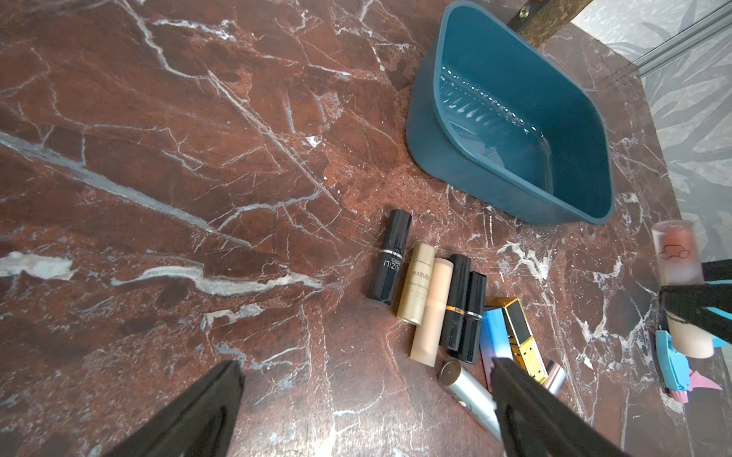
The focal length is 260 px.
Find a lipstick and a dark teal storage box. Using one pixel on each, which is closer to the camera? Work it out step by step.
Lipstick: at (400, 218), depth ≈ 22.2 cm
Dark teal storage box: at (507, 129), depth ≈ 33.5 cm
Depths: 22.2 < 33.5
Closer: lipstick
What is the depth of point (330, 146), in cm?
22.9
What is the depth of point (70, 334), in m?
0.140
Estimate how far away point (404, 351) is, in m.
0.215
